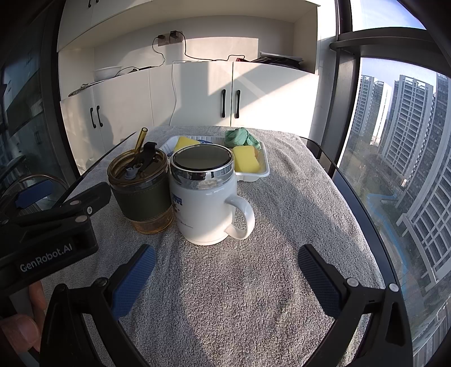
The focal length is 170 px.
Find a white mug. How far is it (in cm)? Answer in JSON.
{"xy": [202, 181], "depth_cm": 18.0}
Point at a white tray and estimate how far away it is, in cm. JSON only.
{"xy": [168, 147], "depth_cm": 45.0}
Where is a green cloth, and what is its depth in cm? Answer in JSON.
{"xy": [238, 137], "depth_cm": 40.1}
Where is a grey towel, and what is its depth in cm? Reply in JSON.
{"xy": [232, 302], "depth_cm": 17.7}
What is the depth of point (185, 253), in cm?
22.9
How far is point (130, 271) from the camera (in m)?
0.072
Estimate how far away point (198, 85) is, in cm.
63.5
